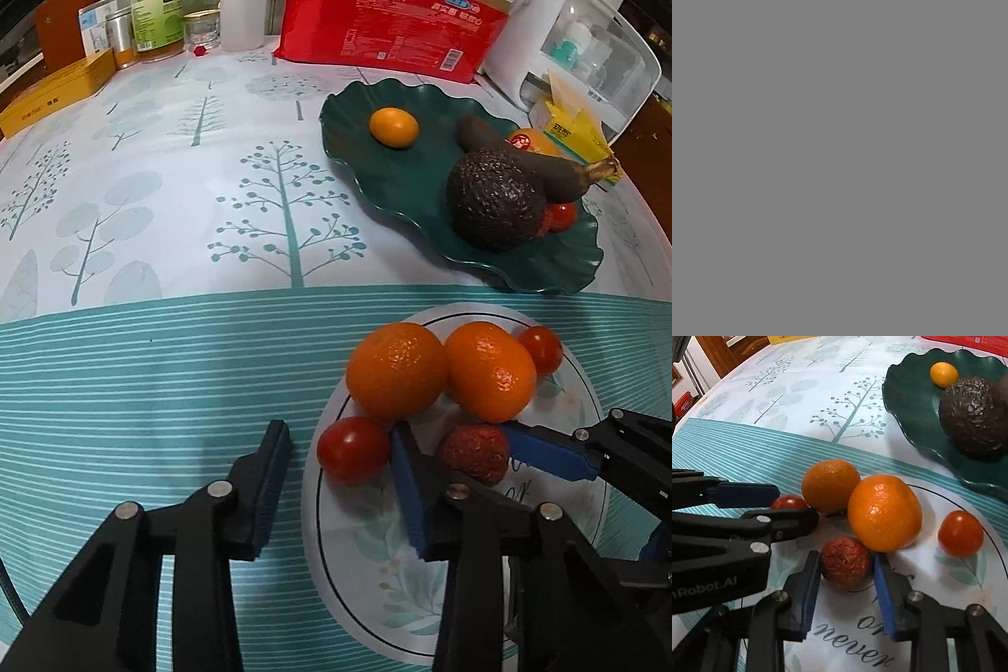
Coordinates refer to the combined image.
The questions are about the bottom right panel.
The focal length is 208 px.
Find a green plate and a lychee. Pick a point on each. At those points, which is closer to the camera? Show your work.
Green plate: at (917, 371), depth ≈ 19.7 cm
Lychee: at (846, 562), depth ≈ 10.8 cm
Depths: 10.8 < 19.7
Answer: lychee
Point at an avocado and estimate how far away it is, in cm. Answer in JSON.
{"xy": [976, 419], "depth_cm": 10.7}
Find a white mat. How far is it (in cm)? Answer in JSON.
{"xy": [942, 580], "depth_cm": 11.4}
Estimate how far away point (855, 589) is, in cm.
12.3
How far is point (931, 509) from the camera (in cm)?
13.8
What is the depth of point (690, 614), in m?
0.13
